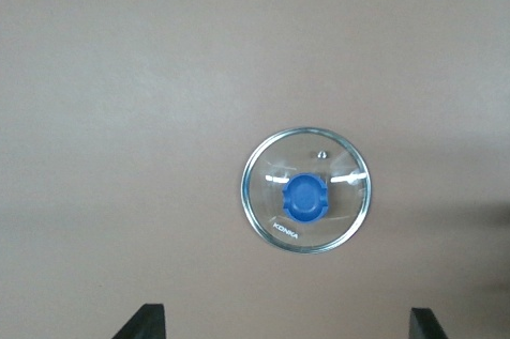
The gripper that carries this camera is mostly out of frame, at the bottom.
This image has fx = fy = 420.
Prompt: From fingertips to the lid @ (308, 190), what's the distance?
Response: Approximately 343 millimeters

